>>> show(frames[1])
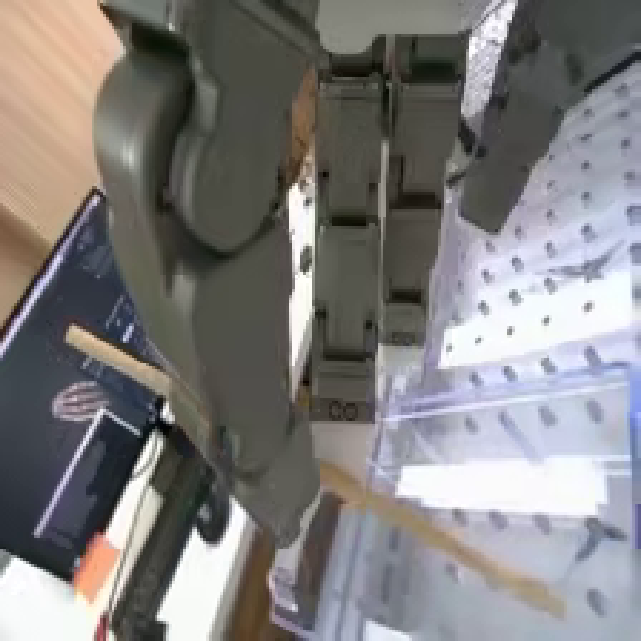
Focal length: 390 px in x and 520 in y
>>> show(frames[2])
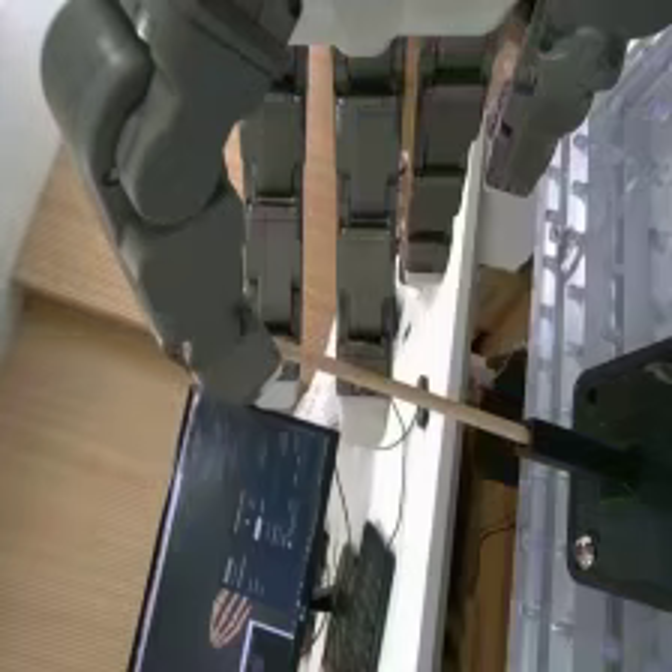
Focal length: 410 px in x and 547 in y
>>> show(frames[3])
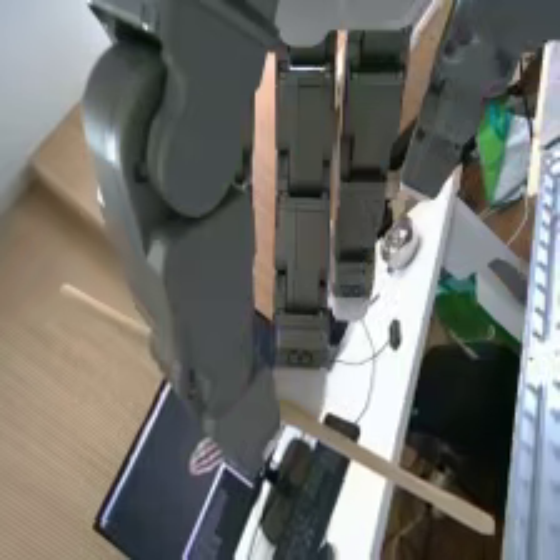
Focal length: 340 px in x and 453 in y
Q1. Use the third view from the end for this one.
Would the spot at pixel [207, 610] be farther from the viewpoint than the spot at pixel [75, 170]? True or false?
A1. False

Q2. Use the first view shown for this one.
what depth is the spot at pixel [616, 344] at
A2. About 21.3 cm

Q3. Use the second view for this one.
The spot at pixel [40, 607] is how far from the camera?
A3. About 223.2 cm

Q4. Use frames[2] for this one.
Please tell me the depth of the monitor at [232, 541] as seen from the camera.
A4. About 83.6 cm

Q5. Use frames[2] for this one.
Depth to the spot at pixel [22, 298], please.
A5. About 247.4 cm

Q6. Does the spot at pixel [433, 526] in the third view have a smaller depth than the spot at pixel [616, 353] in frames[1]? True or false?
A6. False

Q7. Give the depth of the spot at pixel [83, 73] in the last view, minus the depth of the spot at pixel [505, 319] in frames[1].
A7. 214.6 cm

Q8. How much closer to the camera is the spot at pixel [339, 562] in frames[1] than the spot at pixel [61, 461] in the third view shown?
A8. 191.1 cm

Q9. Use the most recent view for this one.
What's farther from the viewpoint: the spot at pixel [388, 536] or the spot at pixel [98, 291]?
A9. The spot at pixel [98, 291]

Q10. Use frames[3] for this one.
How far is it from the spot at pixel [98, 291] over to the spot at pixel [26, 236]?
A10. About 56.5 cm

